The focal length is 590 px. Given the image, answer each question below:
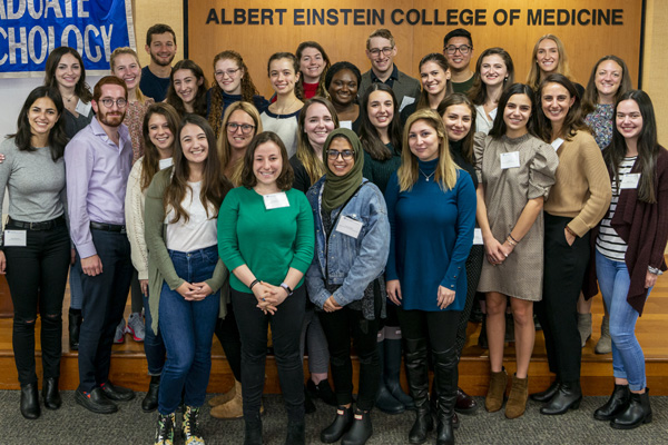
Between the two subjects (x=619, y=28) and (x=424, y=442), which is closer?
(x=424, y=442)

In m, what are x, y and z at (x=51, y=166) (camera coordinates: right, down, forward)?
(-1.40, -0.28, 2.92)

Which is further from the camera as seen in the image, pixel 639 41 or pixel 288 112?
pixel 639 41

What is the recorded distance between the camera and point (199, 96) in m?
3.64

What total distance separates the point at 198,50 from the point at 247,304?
3.74 metres

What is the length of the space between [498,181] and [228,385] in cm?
185

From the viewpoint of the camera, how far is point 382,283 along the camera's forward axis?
8.98 feet

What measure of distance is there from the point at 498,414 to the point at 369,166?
147 centimetres

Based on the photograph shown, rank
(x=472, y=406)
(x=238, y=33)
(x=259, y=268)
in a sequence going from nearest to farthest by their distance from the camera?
(x=259, y=268), (x=472, y=406), (x=238, y=33)

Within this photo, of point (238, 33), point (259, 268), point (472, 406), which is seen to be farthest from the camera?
point (238, 33)

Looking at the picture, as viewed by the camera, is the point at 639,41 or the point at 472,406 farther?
the point at 639,41

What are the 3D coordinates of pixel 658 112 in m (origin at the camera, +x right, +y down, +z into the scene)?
(3.19, -1.08, 5.79)

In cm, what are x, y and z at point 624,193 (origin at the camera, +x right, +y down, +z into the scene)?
(143, -15, 290)

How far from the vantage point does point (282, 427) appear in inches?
117

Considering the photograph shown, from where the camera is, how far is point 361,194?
261 cm

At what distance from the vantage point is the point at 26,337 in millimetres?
3010

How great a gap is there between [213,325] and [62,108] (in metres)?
1.36

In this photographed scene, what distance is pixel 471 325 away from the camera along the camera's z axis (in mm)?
3725

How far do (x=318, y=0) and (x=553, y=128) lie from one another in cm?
329

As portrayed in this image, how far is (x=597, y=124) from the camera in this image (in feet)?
11.1

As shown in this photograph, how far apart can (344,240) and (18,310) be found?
67.3 inches

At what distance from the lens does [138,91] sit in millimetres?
3680

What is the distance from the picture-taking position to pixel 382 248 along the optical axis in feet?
8.46
